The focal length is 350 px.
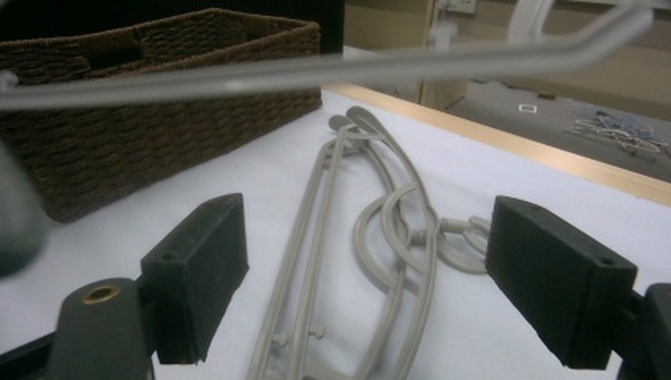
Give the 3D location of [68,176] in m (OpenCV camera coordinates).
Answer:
(-0.253, -0.013, 0.324)

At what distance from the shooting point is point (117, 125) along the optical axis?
33.8 centimetres

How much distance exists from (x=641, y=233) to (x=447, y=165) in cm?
19.1

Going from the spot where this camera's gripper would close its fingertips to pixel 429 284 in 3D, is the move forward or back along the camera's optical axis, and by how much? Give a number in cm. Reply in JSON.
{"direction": "forward", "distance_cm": 15.4}

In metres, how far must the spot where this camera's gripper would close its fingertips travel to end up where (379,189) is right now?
0.266

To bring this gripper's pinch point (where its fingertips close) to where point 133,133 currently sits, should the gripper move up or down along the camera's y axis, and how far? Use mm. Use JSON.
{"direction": "up", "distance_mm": 64}

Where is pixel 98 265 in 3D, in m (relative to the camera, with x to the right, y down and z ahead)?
(-0.203, 0.065, 0.294)

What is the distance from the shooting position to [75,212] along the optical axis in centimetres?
33.8

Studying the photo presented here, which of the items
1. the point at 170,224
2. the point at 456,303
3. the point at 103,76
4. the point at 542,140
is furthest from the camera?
the point at 542,140

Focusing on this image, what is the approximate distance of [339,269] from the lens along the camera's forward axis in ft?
0.944

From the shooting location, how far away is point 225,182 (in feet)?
1.270

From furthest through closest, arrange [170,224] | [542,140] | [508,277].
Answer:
1. [542,140]
2. [170,224]
3. [508,277]

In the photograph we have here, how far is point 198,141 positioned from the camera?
40.5cm

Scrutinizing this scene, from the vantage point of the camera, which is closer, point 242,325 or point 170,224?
point 242,325

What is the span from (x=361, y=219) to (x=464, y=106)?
1996 mm

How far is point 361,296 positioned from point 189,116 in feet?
0.902

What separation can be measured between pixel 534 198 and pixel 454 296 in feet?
0.545

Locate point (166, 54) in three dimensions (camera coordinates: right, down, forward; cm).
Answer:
(-28.6, -23.0, 58.2)

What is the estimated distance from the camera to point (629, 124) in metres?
1.825

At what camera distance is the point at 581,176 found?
423 millimetres

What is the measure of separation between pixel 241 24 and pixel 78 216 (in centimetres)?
40.1

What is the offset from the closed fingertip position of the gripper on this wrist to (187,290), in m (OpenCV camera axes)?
(-0.038, 0.013, -0.045)

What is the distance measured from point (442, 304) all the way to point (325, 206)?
0.146 meters

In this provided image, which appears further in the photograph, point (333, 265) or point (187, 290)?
point (333, 265)

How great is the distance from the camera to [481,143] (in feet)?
1.476

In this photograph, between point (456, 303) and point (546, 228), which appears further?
point (456, 303)

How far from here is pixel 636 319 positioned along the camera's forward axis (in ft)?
0.212
